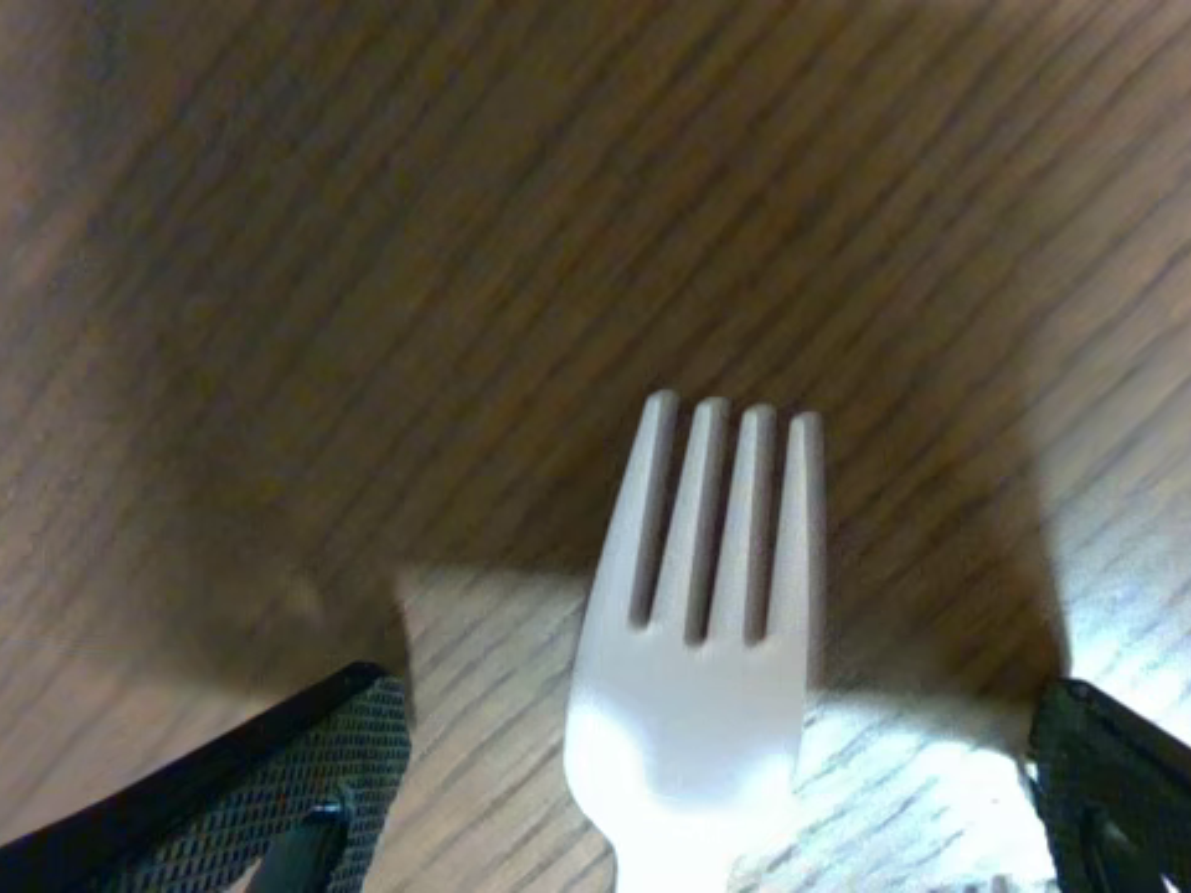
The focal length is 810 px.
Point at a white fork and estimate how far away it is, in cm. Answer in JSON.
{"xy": [686, 703], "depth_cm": 8.6}
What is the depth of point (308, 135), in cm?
8.0
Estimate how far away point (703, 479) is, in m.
0.086
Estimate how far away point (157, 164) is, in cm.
8.2
